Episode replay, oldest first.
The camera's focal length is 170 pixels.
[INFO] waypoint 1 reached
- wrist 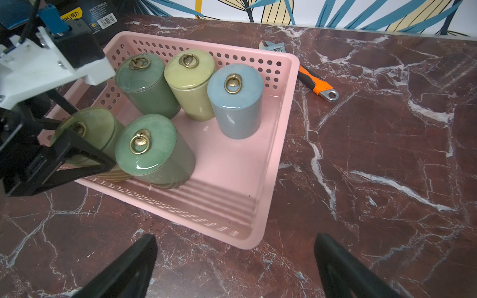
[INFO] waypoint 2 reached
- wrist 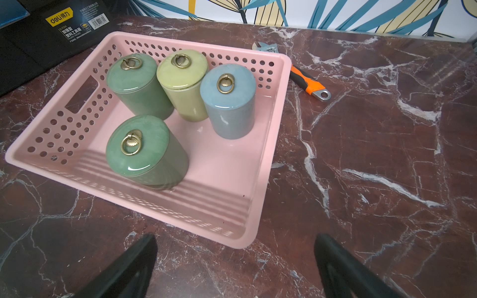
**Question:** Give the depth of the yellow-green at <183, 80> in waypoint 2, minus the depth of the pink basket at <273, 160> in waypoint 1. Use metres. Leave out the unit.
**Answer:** 0.050

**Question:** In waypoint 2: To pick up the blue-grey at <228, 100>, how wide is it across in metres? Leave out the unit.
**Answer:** 0.071

